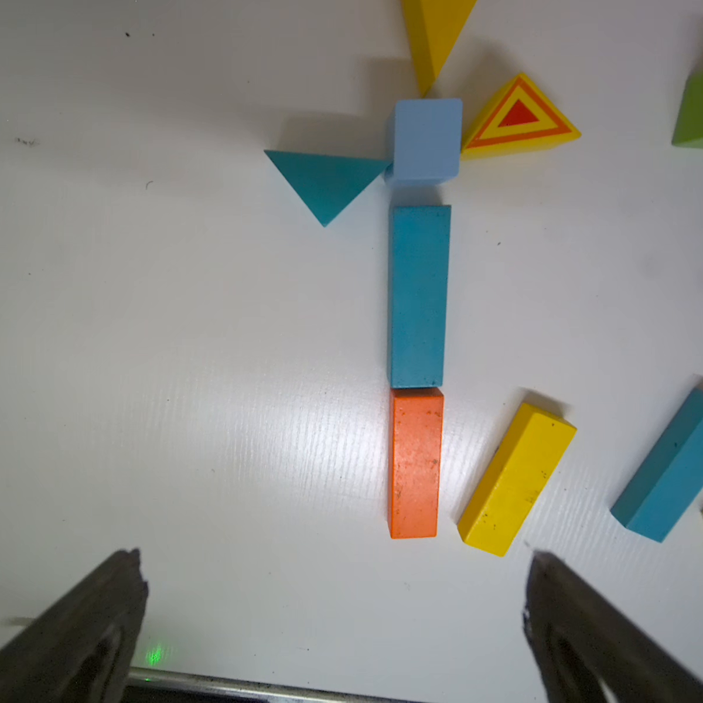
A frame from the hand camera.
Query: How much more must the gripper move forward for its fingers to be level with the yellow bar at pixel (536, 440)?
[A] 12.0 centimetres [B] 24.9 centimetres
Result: [A] 12.0 centimetres
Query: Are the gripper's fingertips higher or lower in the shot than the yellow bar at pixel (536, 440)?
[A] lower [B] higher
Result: [A] lower
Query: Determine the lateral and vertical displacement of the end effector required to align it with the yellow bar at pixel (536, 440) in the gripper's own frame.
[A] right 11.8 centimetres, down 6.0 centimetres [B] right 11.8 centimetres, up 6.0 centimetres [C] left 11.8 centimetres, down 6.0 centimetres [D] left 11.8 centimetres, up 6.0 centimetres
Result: [A] right 11.8 centimetres, down 6.0 centimetres
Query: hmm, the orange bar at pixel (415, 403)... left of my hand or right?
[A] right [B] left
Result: [A] right
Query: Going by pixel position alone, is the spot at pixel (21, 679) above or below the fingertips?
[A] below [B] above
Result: [A] below
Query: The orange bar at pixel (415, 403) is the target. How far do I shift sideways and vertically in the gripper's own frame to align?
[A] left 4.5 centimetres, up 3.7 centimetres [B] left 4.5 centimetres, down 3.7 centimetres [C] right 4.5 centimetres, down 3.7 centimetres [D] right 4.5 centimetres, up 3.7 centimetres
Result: [C] right 4.5 centimetres, down 3.7 centimetres
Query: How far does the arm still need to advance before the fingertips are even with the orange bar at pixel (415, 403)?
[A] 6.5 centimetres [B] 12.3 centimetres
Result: [B] 12.3 centimetres
